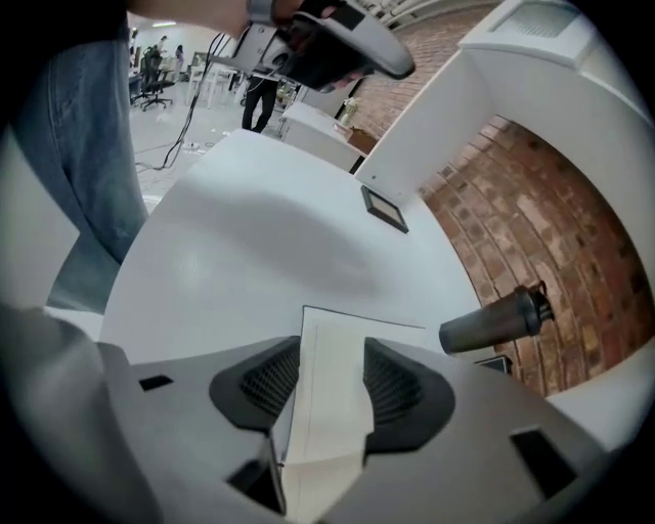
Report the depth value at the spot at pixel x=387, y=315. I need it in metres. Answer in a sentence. I'd say 0.221 meters.
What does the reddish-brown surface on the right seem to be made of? Brick
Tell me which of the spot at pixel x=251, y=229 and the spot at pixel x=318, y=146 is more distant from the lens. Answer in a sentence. The spot at pixel x=318, y=146 is further.
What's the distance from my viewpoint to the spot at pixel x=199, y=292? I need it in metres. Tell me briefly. Around 0.117 meters.
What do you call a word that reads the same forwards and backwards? A palindrome
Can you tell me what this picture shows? A gripper reaches toward an open notebook on a white table with a dark bottle and a small framed object, while a person in jeans stands nearby and an office-like room is visible behind.
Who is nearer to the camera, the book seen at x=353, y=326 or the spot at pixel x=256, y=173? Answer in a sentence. The book seen at x=353, y=326 is nearer the lens.
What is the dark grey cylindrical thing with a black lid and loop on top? It looks like a drink bottle or tumbler lying on its side.
